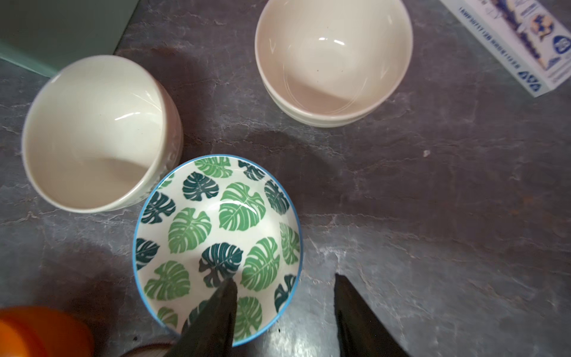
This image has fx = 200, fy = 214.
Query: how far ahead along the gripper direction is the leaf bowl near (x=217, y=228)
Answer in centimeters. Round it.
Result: Estimated 9 centimeters.
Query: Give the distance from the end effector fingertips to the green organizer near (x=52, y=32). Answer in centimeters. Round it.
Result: Around 27 centimeters to the green organizer near (x=52, y=32).
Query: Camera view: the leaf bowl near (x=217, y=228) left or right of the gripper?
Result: Left, judging by the image.
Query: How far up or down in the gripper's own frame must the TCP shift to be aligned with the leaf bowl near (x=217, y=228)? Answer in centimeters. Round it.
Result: The gripper's vertical error to the leaf bowl near (x=217, y=228), expressed in its own frame, is 4 centimeters down.
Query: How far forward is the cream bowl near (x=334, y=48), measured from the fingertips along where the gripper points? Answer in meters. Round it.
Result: Something like 0.17 meters.
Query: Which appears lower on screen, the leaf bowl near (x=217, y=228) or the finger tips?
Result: The finger tips are lower in the picture.
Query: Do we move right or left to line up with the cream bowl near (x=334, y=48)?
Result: Looks like right.
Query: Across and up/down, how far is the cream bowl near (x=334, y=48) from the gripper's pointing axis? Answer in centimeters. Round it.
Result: The gripper should go 5 centimeters right and 10 centimeters up.
